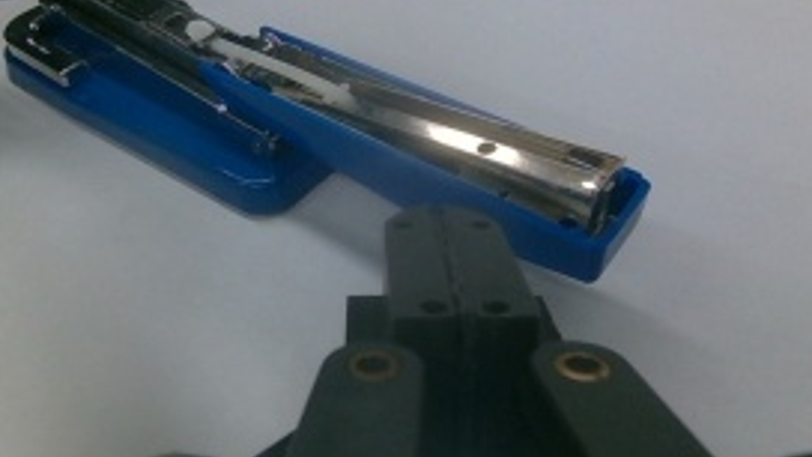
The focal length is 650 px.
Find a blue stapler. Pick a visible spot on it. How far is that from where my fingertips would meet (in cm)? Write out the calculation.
Where the fingertips would meet: at (429, 257), depth ≈ 11.2 cm
Blue stapler: at (258, 112), depth ≈ 16.8 cm
Ahead = object depth − fingertip depth = 16.8 − 11.2 = 5.6 cm
Right of the fingertips ≈ -4.0 cm
Down from the fingertips ≈ -3.4 cm
Straight-line distance = √(ahead² + right² + down²) = √(5.6² + (-4.0)² + (-3.4)²) = 7.7 cm
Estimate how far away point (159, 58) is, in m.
0.193
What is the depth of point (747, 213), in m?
0.170
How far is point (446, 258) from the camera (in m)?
0.081
